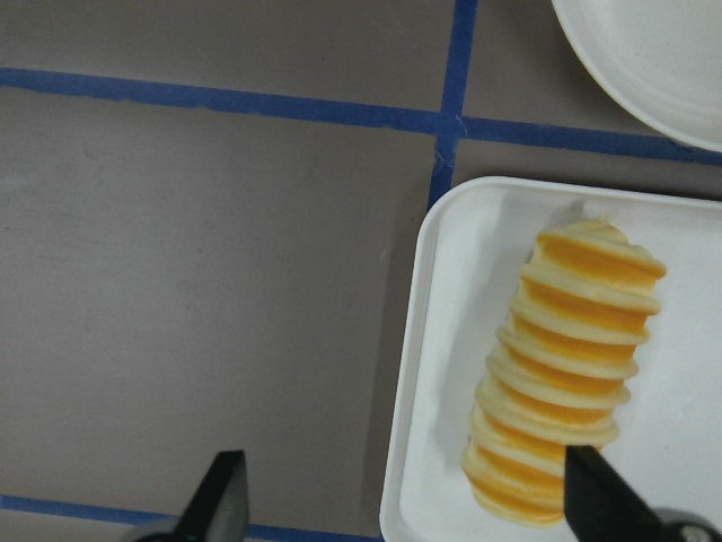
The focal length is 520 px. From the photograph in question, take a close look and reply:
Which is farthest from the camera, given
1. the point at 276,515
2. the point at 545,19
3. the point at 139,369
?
the point at 276,515

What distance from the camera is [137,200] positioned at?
0.257 metres

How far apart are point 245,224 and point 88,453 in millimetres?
166

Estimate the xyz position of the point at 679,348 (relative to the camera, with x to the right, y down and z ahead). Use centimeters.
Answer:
(16.0, 4.1, 26.7)

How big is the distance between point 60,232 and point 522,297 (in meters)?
0.229

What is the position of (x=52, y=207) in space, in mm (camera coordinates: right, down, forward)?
(-157, -30, 259)

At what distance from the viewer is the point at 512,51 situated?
0.766ft

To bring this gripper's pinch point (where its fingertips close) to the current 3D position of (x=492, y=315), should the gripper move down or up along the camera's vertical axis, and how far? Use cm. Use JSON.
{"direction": "up", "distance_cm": 3.6}

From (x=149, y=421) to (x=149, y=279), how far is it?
0.273ft

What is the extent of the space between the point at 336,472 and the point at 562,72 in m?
0.237

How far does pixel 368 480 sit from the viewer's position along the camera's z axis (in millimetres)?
296

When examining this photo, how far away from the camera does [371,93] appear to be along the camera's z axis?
0.240 m

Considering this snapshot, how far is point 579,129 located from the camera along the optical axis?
0.242 metres

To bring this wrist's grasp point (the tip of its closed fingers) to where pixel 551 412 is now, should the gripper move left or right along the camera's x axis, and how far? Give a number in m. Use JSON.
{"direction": "right", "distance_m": 0.072}

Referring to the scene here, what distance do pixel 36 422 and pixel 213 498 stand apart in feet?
0.765

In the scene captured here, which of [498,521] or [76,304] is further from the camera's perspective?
[498,521]

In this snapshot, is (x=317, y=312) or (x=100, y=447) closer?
(x=317, y=312)

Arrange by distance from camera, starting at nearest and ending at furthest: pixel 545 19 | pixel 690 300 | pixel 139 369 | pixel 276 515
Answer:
pixel 545 19, pixel 690 300, pixel 139 369, pixel 276 515

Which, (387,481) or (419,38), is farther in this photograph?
(387,481)

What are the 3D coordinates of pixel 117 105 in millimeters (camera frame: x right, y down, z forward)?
(-118, -76, 245)

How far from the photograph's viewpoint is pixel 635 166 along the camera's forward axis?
245mm

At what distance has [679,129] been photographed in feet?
0.708

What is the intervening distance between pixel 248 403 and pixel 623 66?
0.247 m

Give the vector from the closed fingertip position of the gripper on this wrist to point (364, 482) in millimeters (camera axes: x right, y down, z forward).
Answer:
(-12, 62, 137)

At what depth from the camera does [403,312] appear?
26.9cm

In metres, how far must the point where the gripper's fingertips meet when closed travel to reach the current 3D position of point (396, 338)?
0.115

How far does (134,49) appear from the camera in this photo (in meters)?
0.238
